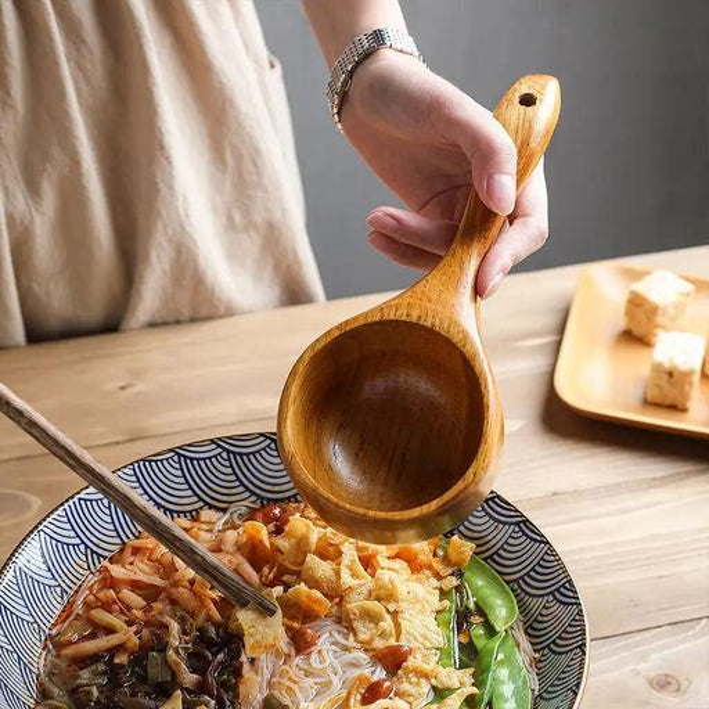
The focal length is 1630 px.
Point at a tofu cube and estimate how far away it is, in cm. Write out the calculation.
Location: (675, 369)
Endpoints: (665, 405), (684, 333)
Size in pixels = sqrt((684 - 665)**2 + (405 - 333)**2) = 74 px
True size ~ 4.0 cm
Depth = focal length * true size / size in pixels = 1630 * 4.0 / 74 = 88.1 cm
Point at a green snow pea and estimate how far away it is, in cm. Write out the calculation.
Location: (490, 593)
Endpoints: (471, 558), (510, 625)
Size in pixels = sqrt((510 - 471)**2 + (625 - 558)**2) = 78 px
True size ~ 3.4 cm
Depth = focal length * true size / size in pixels = 1630 * 3.4 / 78 = 71.1 cm
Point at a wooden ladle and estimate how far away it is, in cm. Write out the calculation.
Location: (411, 382)
Endpoints: (345, 532), (540, 75)
Size in pixels = sqrt((540 - 345)**2 + (532 - 75)**2) = 497 px
True size ~ 20.8 cm
Depth = focal length * true size / size in pixels = 1630 * 20.8 / 497 = 68.2 cm
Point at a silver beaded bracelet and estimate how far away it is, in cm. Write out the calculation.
Location: (359, 57)
Endpoints: (327, 94), (400, 31)
Size in pixels = sqrt((400 - 327)**2 + (94 - 31)**2) = 96 px
True size ~ 4.8 cm
Depth = focal length * true size / size in pixels = 1630 * 4.8 / 96 = 81.5 cm
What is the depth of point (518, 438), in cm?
84.4
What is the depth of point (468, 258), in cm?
70.2
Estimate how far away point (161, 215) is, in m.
0.93
